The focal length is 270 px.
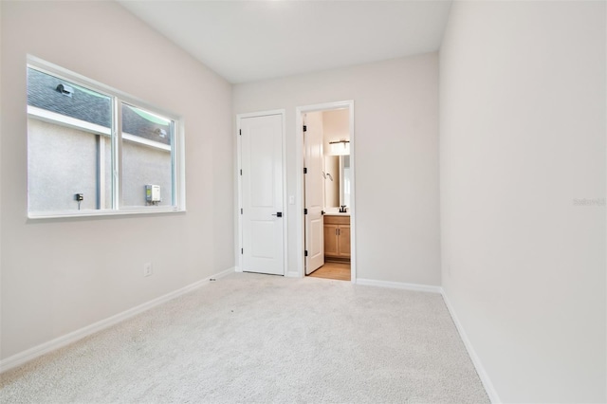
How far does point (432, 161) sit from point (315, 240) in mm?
1970

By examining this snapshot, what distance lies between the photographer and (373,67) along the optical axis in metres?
3.42

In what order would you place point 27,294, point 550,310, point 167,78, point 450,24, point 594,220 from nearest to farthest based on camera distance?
point 594,220, point 550,310, point 27,294, point 450,24, point 167,78

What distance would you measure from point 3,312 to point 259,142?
298 cm

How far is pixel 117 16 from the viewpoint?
7.90 feet

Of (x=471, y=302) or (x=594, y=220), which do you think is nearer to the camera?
(x=594, y=220)

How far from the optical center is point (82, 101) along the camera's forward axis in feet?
7.42

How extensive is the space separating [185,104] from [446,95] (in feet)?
9.27

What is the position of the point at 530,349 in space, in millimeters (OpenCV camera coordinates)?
(854, 554, 1028)

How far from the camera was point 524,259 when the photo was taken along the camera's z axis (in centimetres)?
106

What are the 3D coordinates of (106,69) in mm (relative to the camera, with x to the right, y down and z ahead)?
(-1679, -1129, 2334)

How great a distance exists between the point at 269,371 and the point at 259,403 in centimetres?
27

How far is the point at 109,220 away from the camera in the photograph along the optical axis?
2.35 meters

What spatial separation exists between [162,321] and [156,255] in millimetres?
694

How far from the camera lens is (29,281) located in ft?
6.02

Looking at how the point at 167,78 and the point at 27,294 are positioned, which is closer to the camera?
the point at 27,294

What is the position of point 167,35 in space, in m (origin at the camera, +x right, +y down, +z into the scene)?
(-1.44, -1.76, 2.89)

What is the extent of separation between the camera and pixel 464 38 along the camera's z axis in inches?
76.9

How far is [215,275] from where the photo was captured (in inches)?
144

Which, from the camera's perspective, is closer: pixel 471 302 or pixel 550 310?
pixel 550 310

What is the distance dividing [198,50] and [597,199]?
11.9 ft

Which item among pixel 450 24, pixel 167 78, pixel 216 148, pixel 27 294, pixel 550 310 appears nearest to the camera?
pixel 550 310

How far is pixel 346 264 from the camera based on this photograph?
4645mm
